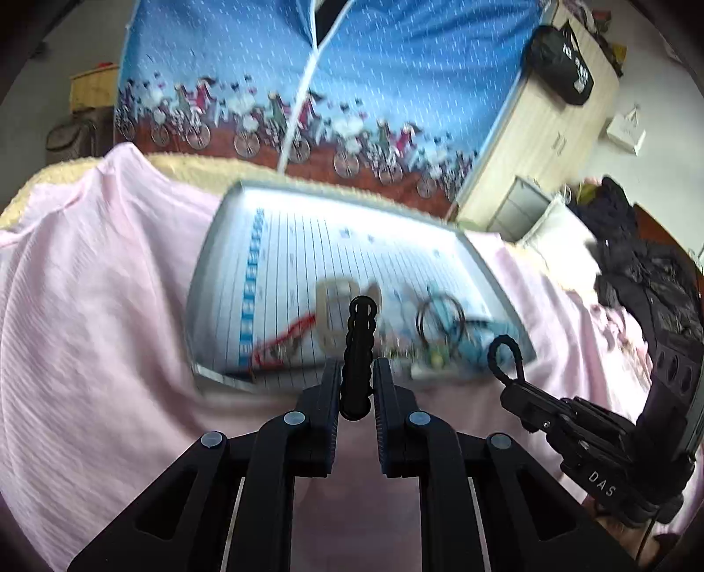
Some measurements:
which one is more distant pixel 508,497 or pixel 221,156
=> pixel 221,156
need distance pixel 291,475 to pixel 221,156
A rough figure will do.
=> 40 inches
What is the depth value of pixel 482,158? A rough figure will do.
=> 39 inches
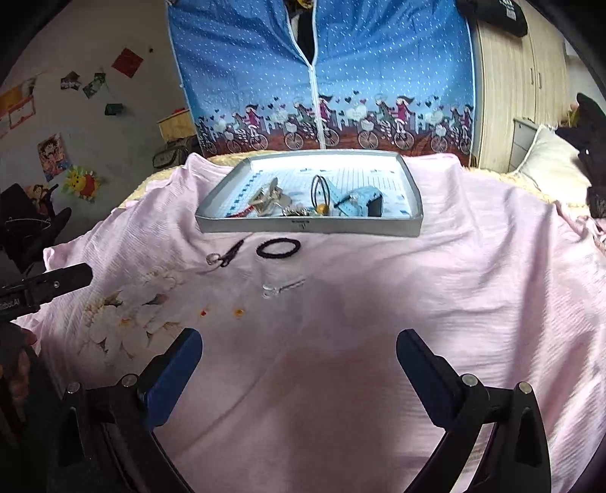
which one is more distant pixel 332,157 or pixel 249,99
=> pixel 249,99
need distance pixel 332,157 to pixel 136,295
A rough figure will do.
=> 18 inches
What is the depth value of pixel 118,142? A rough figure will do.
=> 58 inches
